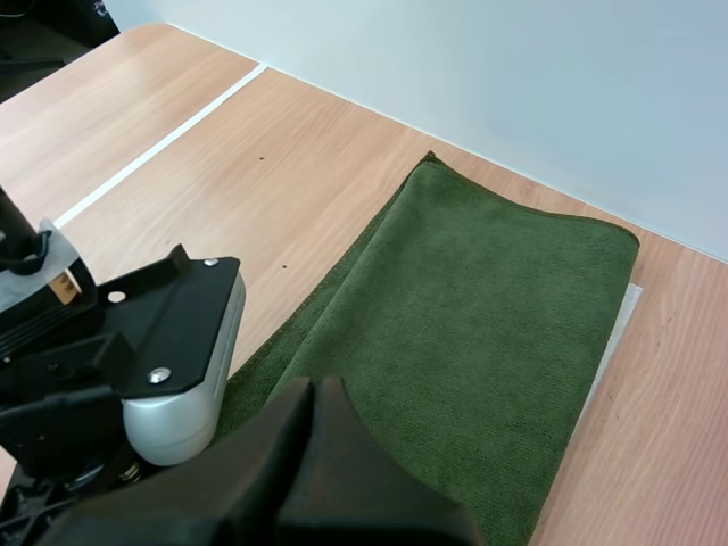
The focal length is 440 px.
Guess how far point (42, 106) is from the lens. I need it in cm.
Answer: That's 49.5 centimetres.
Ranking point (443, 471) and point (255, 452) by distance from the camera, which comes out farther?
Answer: Point (443, 471) is more distant.
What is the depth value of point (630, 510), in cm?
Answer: The camera is 25.7 centimetres from point (630, 510).
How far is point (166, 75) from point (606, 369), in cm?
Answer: The distance is about 54.3 centimetres.
